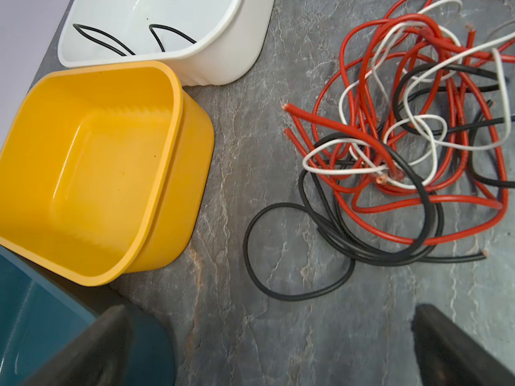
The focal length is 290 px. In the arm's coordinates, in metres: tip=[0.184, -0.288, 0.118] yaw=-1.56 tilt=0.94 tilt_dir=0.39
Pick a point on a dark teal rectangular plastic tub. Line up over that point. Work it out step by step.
Dark teal rectangular plastic tub: pixel (17, 312)
Where the gripper would land: (337, 305)
Error right in the image ≈ -0.341 m
Error up in the image ≈ -0.013 m
Image right, in the arm's axes = (cos(yaw), sin(yaw)) = (cos(-1.56), sin(-1.56)) = (0.011, -1.000)
Image up, in the arm's axes = (-sin(yaw), cos(yaw)) = (1.000, 0.011)
Move = error right × image right + error up × image up = -0.341 × (0.011, -1.000) + (-0.013) × (1.000, 0.011) = (-0.017, 0.341) m
New position = tip + move = (0.184, -0.288) + (-0.017, 0.341) = (0.167, 0.053) m
Length of the move = √((-0.017)² + 0.341²) = 0.341 m
Lined up already (within 0.02 m)? 0.341 ≥ 0.02, so no
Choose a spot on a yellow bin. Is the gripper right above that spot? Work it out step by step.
Yellow bin: pixel (96, 185)
Where the gripper would land: (337, 305)
Error right in the image ≈ -0.257 m
Error up in the image ≈ 0.109 m
Image right, in the arm's axes = (cos(yaw), sin(yaw)) = (cos(-1.56), sin(-1.56)) = (0.011, -1.000)
Image up, in the arm's axes = (-sin(yaw), cos(yaw)) = (1.000, 0.011)
Move = error right × image right + error up × image up = -0.257 × (0.011, -1.000) + 0.109 × (1.000, 0.011) = (0.106, 0.258) m
New position = tip + move = (0.184, -0.288) + (0.106, 0.258) = (0.290, -0.030) m
Length of the move = √(0.106² + 0.258²) = 0.279 m
Lined up (within 0.02 m)? 0.279 ≥ 0.02, so no
